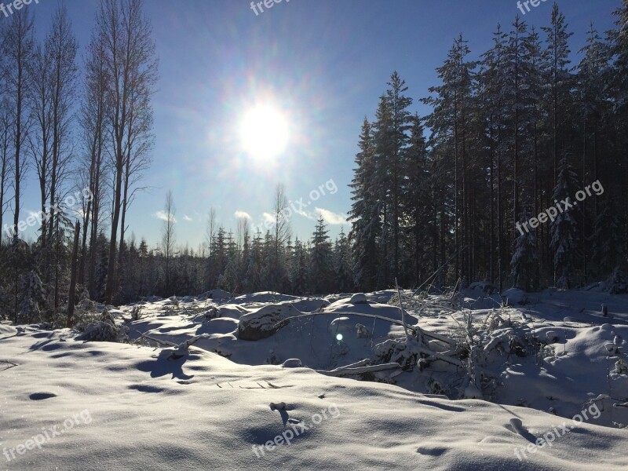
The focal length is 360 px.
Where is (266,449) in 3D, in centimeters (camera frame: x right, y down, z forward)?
(-31, 138, 231)

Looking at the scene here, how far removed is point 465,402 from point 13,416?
397 cm

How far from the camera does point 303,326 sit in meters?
8.05

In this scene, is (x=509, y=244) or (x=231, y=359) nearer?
(x=231, y=359)

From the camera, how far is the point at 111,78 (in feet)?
48.0

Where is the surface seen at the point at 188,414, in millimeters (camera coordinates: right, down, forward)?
(-991, 1414, 2828)

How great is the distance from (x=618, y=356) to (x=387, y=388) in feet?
10.9

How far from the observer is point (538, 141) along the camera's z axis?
23188mm

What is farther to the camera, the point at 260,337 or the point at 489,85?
the point at 489,85

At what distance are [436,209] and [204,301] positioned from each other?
18662mm

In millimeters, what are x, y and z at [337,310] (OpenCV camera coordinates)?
(542, 1754, 8359)

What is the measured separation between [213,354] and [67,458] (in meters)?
3.96

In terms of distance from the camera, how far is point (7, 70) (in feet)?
48.0

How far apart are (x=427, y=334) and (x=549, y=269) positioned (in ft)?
84.5

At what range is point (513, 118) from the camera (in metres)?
21.0

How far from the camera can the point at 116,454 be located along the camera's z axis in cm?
212

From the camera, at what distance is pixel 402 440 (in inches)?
98.5

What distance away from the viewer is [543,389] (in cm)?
475

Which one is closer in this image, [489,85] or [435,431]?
[435,431]

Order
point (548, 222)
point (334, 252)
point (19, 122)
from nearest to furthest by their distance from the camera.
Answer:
point (19, 122) → point (548, 222) → point (334, 252)

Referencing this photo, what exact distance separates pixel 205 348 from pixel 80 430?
566 centimetres

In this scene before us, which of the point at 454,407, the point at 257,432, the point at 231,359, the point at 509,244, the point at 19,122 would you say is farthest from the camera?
the point at 509,244

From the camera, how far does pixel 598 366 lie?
4.84 meters
